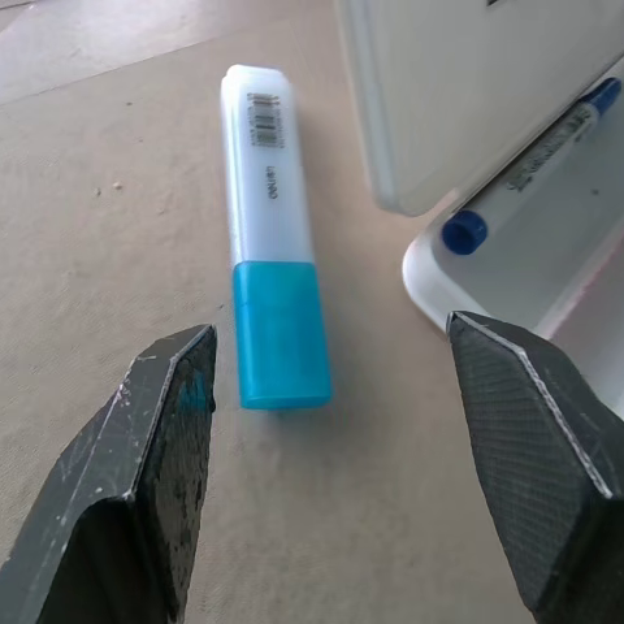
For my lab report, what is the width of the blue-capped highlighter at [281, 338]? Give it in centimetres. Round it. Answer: 2
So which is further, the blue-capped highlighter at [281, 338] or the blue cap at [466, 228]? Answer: blue cap
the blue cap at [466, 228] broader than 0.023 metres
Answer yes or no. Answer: No.
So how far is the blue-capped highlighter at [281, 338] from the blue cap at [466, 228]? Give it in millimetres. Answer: 65
